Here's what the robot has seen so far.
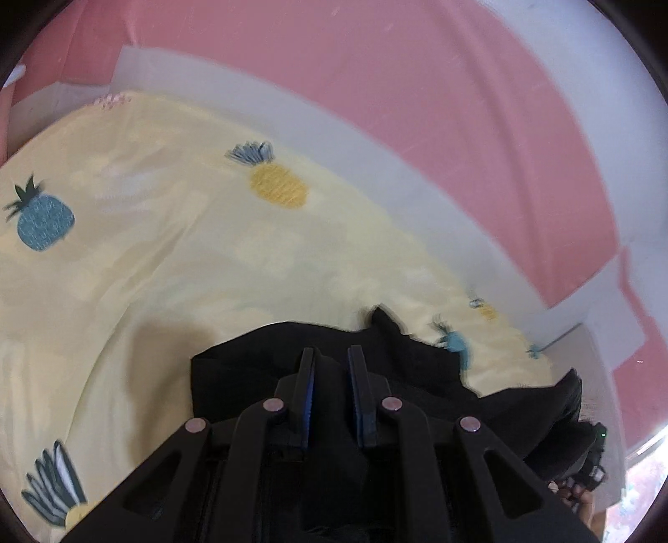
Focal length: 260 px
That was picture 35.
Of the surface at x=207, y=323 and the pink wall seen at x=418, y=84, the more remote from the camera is the pink wall seen at x=418, y=84.
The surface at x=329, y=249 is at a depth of 43.2 centimetres.
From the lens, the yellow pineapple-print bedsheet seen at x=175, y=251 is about 27.2 centimetres away.
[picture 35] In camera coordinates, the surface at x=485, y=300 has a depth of 75.4 centimetres.
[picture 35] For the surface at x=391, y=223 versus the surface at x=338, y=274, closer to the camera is the surface at x=338, y=274.
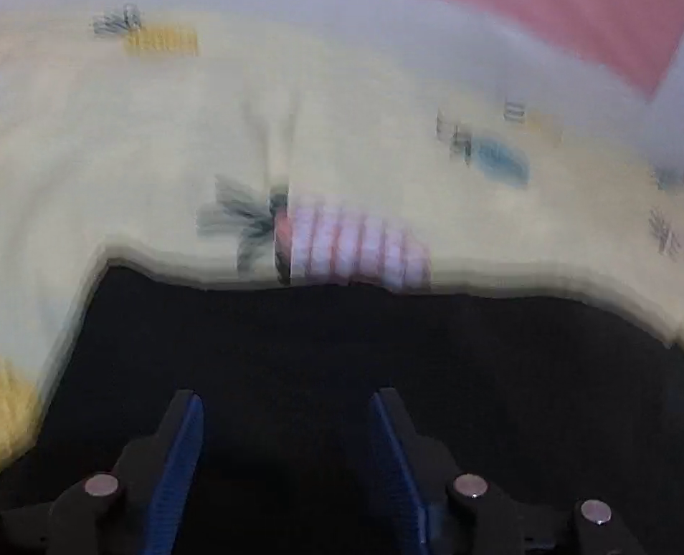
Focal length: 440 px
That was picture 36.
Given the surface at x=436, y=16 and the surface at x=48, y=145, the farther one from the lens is the surface at x=436, y=16.
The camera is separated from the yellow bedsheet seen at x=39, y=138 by 33.6 centimetres.
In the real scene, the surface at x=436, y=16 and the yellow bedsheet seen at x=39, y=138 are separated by 67.7 centimetres, point to point.
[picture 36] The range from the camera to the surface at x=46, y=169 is 31.2 centimetres.
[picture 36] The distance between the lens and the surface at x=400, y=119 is 59.1 centimetres.
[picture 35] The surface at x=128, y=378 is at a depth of 17.0 centimetres.
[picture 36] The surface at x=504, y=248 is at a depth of 46.4 centimetres.
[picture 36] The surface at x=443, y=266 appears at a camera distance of 39.9 centimetres.
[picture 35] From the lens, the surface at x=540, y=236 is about 55.9 centimetres away.
